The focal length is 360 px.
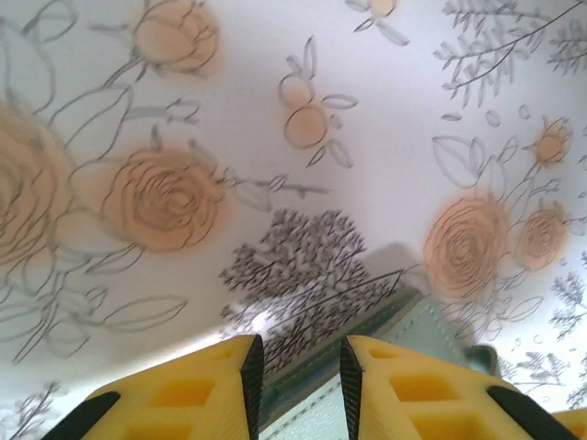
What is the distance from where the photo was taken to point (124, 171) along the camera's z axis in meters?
0.09

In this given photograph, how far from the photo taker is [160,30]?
0.08m

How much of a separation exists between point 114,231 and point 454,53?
11.4cm

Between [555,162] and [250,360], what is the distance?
14.1 cm

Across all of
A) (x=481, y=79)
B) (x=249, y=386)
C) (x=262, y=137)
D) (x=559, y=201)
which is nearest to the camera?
(x=249, y=386)

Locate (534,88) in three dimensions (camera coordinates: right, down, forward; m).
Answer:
(0.087, -0.048, 0.129)

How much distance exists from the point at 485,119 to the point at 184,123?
0.331 ft

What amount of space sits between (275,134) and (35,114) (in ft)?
0.18

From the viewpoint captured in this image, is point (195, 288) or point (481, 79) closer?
point (195, 288)

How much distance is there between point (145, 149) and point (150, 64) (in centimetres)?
2.0

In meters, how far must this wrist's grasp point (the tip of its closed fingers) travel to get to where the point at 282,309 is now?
0.02

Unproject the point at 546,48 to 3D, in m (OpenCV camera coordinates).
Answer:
(0.090, -0.062, 0.128)

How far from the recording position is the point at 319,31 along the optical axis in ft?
0.32

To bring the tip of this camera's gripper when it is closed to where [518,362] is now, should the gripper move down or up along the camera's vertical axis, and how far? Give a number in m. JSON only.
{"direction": "down", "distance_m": 0.029}

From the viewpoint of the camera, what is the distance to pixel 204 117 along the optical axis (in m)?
0.09

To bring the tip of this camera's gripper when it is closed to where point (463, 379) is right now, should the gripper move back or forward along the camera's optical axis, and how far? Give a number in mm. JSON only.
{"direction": "back", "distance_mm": 29}

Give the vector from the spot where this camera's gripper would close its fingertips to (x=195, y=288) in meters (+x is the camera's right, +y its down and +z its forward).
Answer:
(-0.030, -0.016, 0.004)

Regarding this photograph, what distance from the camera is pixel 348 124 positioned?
10.5 cm

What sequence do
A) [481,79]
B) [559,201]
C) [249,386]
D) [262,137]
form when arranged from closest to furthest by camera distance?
1. [249,386]
2. [262,137]
3. [481,79]
4. [559,201]

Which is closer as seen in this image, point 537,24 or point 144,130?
point 144,130

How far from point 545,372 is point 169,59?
203 mm

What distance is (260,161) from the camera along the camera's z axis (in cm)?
9.8

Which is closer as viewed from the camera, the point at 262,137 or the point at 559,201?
the point at 262,137

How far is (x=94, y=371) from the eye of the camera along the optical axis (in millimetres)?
93

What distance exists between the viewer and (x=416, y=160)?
0.383 ft

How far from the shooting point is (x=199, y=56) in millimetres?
87

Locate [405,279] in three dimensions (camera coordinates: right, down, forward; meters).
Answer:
(0.038, 0.021, 0.125)
